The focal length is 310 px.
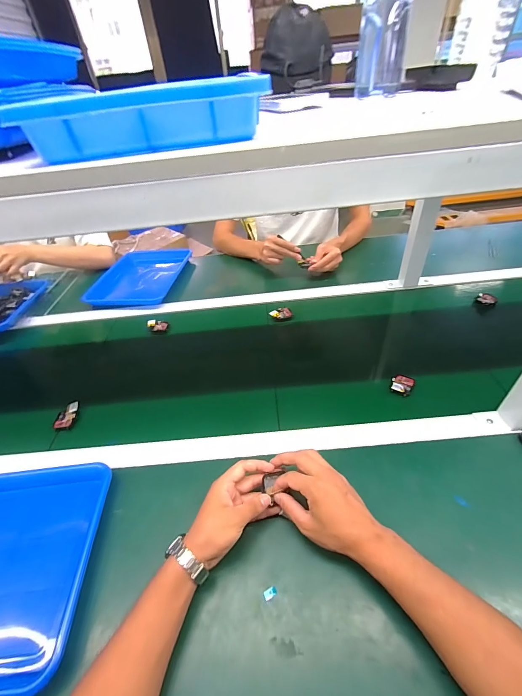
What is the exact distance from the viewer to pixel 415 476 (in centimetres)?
45.3

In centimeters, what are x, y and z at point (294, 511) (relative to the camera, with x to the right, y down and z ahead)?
(4.1, 20.1, 38.3)

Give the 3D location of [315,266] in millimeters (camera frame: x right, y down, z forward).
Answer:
(147, -222, 843)

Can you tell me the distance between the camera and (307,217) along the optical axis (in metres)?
1.033

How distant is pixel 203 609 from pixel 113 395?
5.156 ft

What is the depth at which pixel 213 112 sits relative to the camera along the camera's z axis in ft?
0.868

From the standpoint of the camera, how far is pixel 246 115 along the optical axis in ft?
0.894

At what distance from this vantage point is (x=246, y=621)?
0.353 meters

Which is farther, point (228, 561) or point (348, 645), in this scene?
point (228, 561)

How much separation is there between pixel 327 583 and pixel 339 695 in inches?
3.54

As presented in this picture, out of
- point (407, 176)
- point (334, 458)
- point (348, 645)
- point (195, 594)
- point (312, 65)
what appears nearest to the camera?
point (407, 176)

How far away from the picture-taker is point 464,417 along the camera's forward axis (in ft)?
1.715

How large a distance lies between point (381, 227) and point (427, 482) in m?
1.804

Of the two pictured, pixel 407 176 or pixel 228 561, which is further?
pixel 228 561

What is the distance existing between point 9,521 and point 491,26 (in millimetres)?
949

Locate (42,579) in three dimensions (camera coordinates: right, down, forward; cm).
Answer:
(-28.2, 29.8, 40.1)

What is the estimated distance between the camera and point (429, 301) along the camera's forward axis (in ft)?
2.640

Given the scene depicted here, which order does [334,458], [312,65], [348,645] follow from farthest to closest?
[312,65] > [334,458] > [348,645]

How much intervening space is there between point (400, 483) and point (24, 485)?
1.858ft

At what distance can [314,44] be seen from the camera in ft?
2.232

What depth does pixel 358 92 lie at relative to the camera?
1.488 feet

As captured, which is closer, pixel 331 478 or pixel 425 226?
pixel 331 478

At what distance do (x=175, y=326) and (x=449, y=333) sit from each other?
69.7 cm
